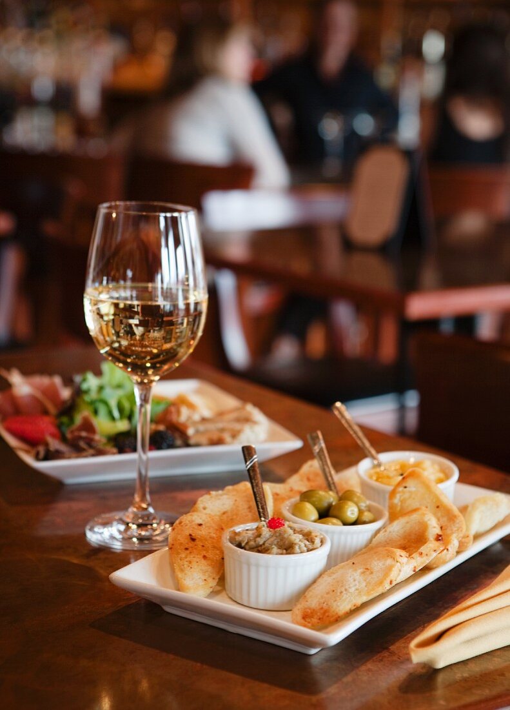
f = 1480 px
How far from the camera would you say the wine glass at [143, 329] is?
About 94.3cm

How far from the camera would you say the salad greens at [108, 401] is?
About 111.8cm

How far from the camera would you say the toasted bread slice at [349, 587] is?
About 80.2cm

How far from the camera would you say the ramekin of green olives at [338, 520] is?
About 88.2cm

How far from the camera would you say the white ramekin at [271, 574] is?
About 81.7cm

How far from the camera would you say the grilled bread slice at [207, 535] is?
About 86.8cm

